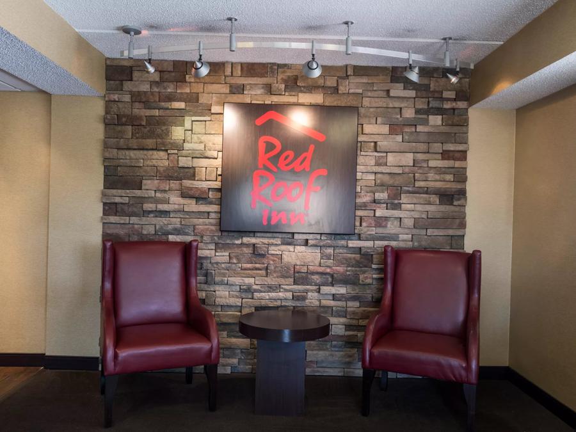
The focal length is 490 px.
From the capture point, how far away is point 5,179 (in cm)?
405

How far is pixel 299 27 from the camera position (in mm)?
3186

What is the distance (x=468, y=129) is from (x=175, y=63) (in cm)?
237

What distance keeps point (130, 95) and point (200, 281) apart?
5.11 feet

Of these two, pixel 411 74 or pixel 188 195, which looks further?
pixel 188 195

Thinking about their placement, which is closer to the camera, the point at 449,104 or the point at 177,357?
the point at 177,357

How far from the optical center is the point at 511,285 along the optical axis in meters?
3.88

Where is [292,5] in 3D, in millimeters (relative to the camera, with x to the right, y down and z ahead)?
(24, -1210, 2832)

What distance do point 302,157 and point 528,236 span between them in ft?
5.85

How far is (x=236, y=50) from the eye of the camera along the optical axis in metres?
3.60

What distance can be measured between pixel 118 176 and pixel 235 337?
156 cm

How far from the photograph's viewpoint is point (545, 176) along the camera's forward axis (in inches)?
135

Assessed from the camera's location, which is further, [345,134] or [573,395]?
[345,134]

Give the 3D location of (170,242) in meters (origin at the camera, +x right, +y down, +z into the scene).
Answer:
(-0.86, 0.20, 3.62)

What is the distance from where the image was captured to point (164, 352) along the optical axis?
2982 mm

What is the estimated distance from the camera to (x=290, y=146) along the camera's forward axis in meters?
3.81

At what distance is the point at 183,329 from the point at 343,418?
3.89 feet

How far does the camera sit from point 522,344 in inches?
145

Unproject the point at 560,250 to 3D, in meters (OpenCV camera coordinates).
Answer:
(1.79, 0.23, 3.23)

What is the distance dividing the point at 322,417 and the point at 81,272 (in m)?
2.16

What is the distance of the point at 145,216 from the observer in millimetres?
3871
